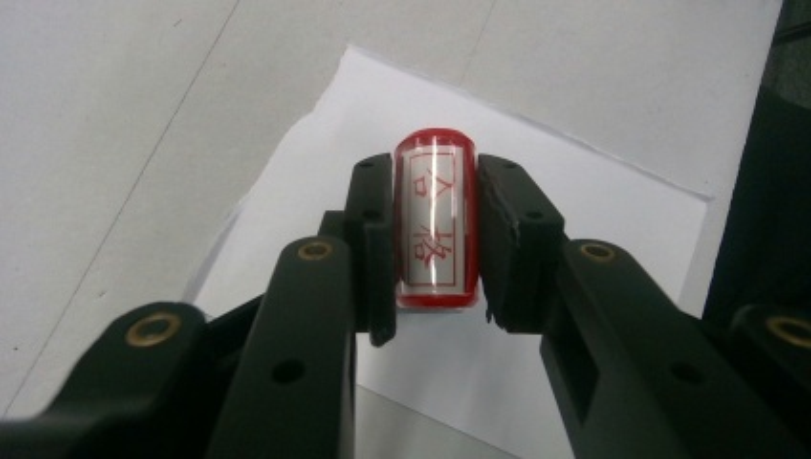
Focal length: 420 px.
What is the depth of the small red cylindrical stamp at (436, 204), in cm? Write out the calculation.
Physical size ≈ 4.6 cm
Opposite edges: (436, 129), (436, 306)
Size in the image = 306 − 129 = 177 px
Depth = focal length × physical size ÷ size in the image = 420 × 4.6 ÷ 177 = 10.9 cm
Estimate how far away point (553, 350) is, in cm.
8.2
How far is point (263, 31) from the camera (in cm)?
15.7
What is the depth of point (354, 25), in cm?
15.9
